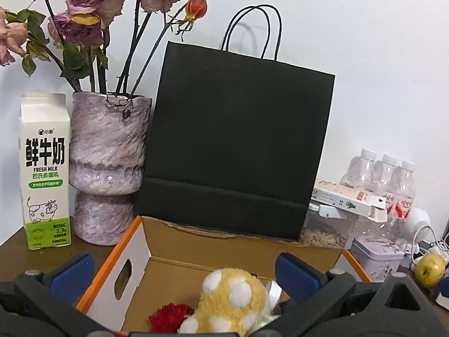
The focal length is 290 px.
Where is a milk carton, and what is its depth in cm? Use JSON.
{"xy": [45, 119], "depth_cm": 35.1}
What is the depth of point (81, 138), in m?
0.39
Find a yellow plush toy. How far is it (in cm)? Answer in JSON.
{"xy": [234, 300], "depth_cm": 23.0}
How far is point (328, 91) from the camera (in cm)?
35.5
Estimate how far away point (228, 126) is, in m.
0.39
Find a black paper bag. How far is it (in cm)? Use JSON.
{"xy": [236, 140], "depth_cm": 39.2}
